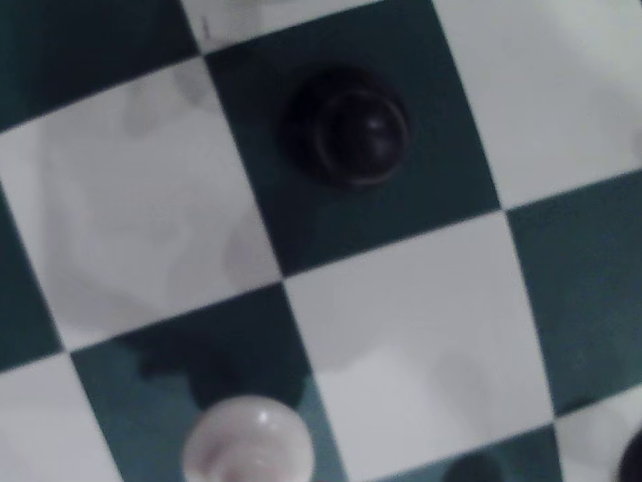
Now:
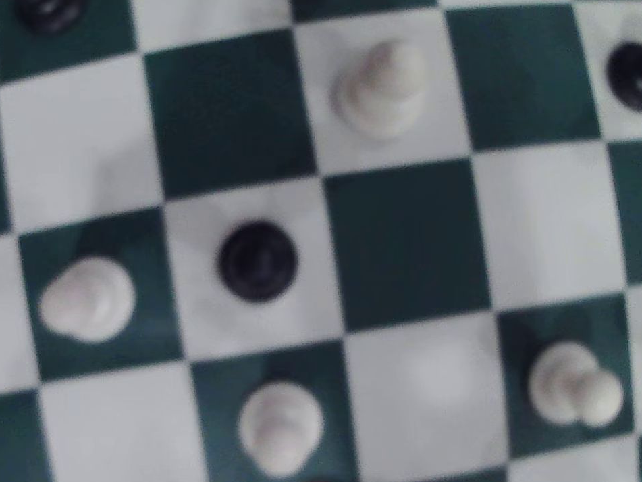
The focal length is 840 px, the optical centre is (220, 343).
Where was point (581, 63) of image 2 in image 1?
out of view
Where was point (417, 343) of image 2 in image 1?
out of view
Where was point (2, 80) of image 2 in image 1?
[291, 265]
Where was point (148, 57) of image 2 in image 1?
[516, 215]
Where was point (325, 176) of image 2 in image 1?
out of view
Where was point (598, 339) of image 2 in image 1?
out of view
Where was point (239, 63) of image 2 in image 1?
[633, 214]
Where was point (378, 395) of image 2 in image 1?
out of view
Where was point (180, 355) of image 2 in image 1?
out of view
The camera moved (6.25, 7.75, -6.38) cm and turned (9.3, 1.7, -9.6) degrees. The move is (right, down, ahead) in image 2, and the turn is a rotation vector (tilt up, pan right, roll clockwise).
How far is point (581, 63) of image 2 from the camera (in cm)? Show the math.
In image 1: out of view, so can't triangulate
Depth by eye ≈ 18.3 cm
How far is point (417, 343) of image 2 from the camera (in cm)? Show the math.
In image 1: out of view, so can't triangulate
Depth by eye ≈ 19.5 cm
